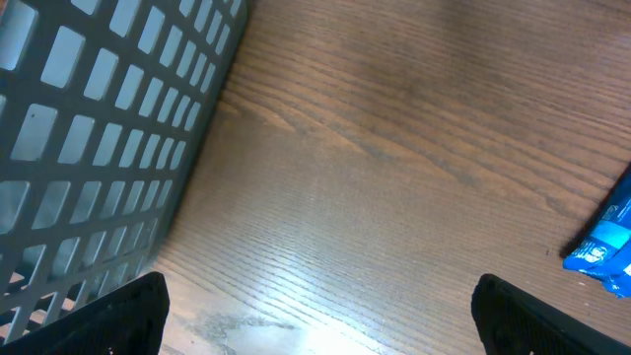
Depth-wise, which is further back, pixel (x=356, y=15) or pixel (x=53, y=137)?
pixel (x=356, y=15)
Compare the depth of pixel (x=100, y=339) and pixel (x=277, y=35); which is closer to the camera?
pixel (x=100, y=339)
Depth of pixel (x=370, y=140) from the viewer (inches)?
12.4
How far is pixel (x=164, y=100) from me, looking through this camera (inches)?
9.1
